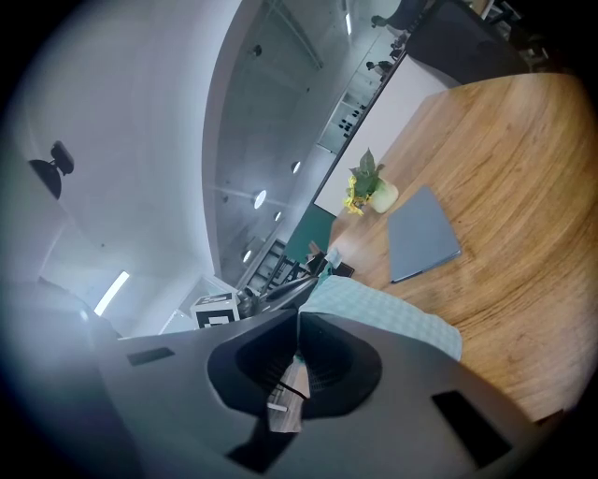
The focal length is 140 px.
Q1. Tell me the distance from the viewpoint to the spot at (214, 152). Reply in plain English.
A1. Around 1243 millimeters.

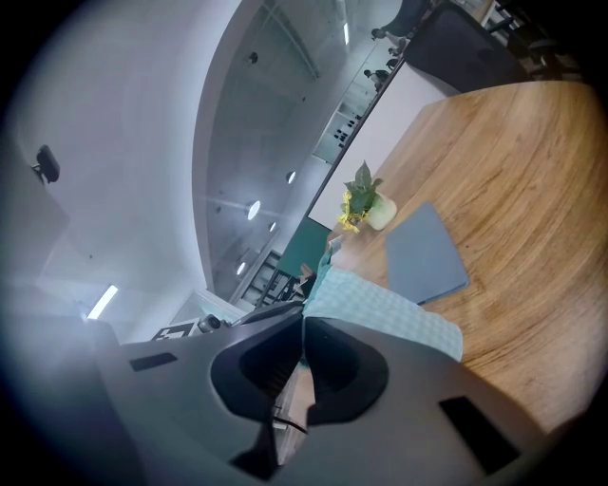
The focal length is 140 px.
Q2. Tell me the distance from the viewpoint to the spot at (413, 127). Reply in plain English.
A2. Around 471 millimeters.

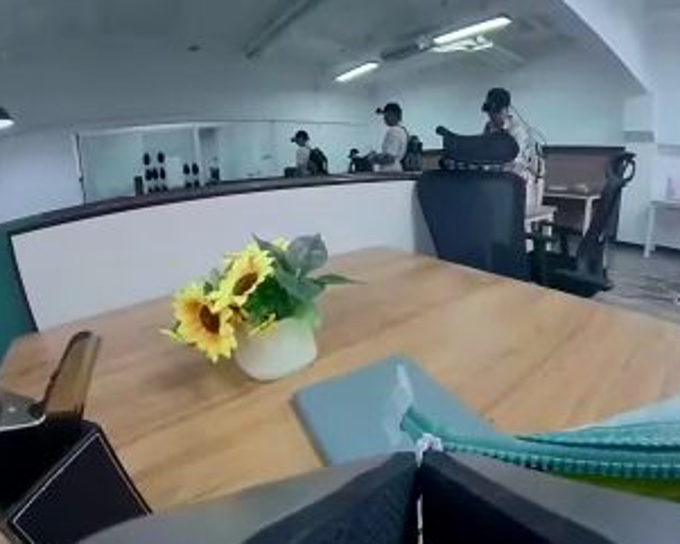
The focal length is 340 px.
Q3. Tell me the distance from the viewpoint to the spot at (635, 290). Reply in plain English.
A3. Around 2328 millimeters.

